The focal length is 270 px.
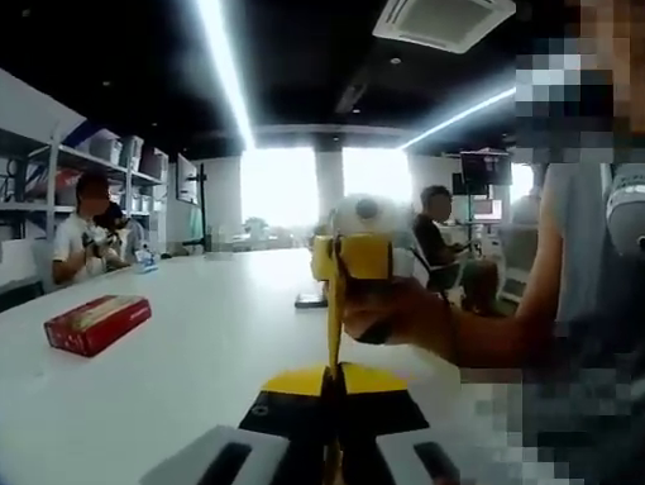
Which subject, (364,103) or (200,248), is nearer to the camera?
(200,248)

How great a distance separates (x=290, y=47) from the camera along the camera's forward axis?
238.6 centimetres

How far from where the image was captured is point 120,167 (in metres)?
2.568

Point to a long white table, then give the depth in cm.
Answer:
(172, 365), 32.5 cm

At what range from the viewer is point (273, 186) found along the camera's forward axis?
16.770 ft

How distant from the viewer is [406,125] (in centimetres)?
473.9

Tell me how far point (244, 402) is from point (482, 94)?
4604 millimetres

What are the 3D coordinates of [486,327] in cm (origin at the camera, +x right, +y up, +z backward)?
(19.8, -10.5, -27.1)

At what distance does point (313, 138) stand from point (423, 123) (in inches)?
87.48

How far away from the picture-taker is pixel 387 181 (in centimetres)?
521.5

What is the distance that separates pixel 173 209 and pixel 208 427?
5.033m

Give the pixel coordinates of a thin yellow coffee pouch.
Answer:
(334, 314)

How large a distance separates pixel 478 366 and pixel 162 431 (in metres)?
0.368

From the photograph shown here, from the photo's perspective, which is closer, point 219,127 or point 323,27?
point 323,27

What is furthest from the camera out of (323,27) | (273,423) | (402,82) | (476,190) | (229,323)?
(402,82)

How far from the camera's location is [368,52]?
8.274 feet

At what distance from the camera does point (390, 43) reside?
2308 mm

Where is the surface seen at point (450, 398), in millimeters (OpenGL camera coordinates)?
(134, -168, -228)

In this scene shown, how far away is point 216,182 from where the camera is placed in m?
5.055

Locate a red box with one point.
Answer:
(98,321)
